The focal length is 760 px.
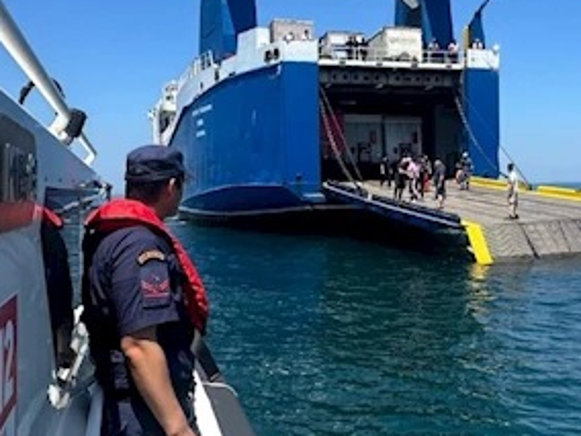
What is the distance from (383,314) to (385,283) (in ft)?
8.76

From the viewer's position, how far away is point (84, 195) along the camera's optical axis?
14.5 ft

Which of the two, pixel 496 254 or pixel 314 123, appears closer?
pixel 496 254

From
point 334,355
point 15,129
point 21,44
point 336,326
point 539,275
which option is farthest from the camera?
point 539,275

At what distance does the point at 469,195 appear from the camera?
20.5m

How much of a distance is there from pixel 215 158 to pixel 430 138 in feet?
24.6

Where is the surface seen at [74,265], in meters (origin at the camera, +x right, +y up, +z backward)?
(-1.17, -0.25, -4.27)

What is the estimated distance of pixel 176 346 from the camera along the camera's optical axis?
2434mm

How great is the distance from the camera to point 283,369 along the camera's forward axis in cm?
803

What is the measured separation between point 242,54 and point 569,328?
14.0 metres

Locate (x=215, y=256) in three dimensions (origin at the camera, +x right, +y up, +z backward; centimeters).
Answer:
(-171, -88, -1799)

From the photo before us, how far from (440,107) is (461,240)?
23.9ft

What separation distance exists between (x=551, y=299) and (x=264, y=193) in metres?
10.7

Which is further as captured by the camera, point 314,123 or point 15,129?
point 314,123

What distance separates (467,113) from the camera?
840 inches

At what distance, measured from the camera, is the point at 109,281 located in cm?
237

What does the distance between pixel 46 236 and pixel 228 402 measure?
1598 millimetres

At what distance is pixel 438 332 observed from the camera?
373 inches

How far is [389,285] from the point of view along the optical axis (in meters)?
13.2

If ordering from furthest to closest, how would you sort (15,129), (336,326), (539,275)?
(539,275) → (336,326) → (15,129)

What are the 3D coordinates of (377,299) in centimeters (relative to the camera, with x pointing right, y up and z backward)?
(140, -127, -1195)

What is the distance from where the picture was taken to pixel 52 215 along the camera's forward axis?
2.96 m
